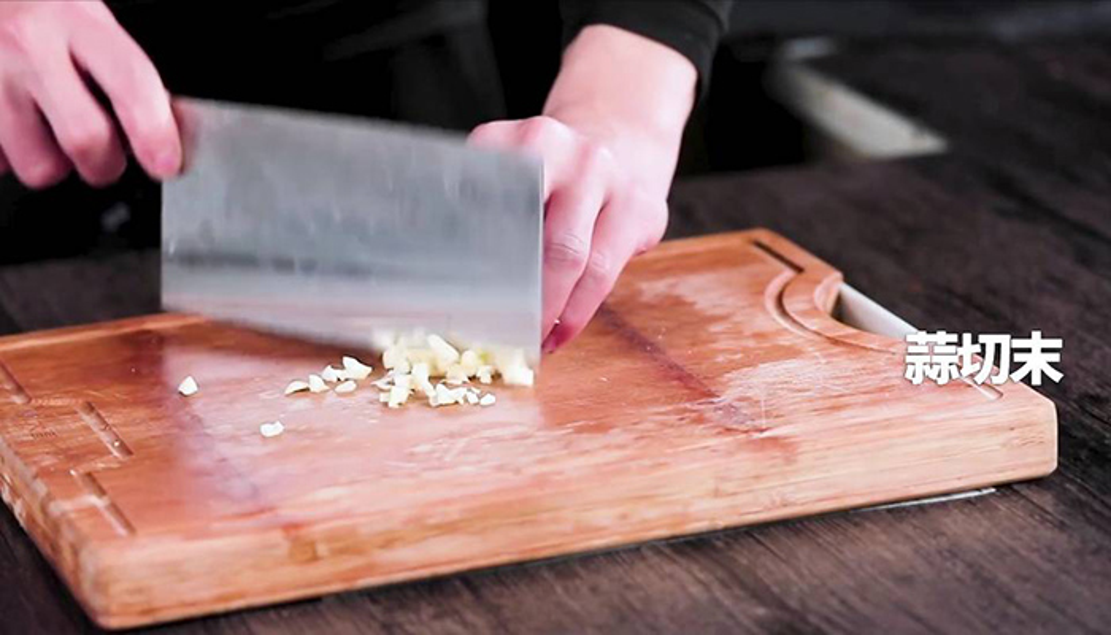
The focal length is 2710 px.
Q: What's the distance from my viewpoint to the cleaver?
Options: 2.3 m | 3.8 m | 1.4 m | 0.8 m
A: 1.4 m
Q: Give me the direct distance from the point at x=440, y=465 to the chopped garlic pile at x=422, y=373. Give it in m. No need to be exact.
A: 0.1 m
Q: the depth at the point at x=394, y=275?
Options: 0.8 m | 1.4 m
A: 1.4 m
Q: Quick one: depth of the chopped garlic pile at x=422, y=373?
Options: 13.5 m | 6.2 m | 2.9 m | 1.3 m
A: 1.3 m
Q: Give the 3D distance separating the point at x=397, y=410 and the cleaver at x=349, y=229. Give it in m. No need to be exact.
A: 0.1 m
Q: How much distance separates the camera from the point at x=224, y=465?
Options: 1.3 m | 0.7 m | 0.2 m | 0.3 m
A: 1.3 m
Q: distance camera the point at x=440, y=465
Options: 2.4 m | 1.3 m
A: 1.3 m
